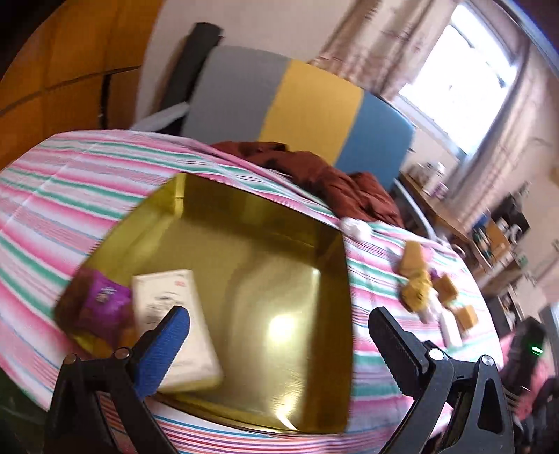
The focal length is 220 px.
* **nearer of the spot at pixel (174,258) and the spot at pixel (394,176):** the spot at pixel (174,258)
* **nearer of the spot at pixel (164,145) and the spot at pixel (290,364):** the spot at pixel (290,364)
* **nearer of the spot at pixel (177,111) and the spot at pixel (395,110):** the spot at pixel (177,111)
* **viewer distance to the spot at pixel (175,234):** 10.6 inches
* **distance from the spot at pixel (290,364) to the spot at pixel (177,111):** 37.2 inches
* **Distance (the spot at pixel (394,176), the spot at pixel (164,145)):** 42.3 inches
